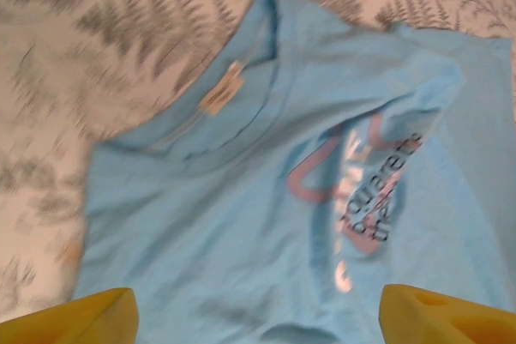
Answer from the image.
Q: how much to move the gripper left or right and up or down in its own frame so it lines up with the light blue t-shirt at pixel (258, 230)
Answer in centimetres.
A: To line the gripper up with the light blue t-shirt at pixel (258, 230) in its own frame, it should move 0.2 cm right and 8.3 cm down.
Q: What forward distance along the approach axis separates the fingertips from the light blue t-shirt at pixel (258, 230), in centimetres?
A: Looks like 15.6 cm.
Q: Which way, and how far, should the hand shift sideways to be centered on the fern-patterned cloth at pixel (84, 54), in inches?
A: Roughly 4.7 in left for the fern-patterned cloth at pixel (84, 54).
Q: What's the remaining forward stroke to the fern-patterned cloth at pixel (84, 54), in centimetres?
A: Around 17.6 cm forward.
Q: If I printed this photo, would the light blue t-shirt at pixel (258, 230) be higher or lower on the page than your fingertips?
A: The light blue t-shirt at pixel (258, 230) is higher in the photo.
